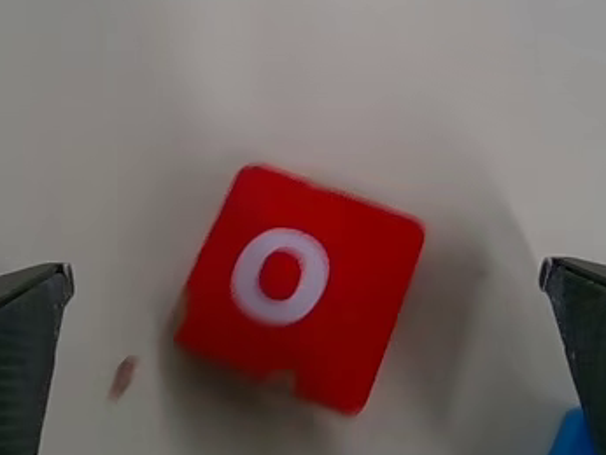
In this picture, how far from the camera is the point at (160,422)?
Roughly 4.5 in.
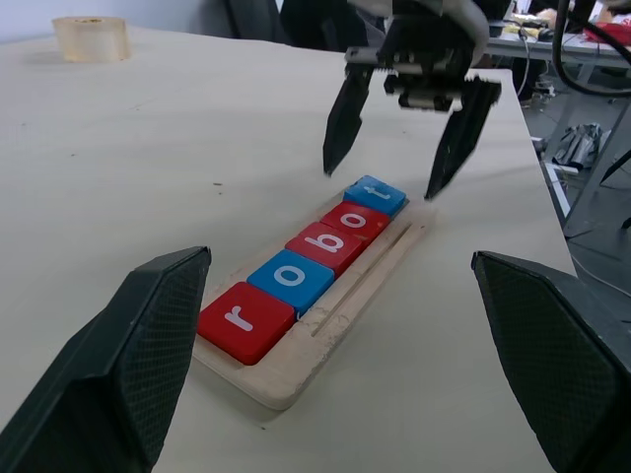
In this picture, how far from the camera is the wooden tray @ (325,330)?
Roughly 6.8 in.
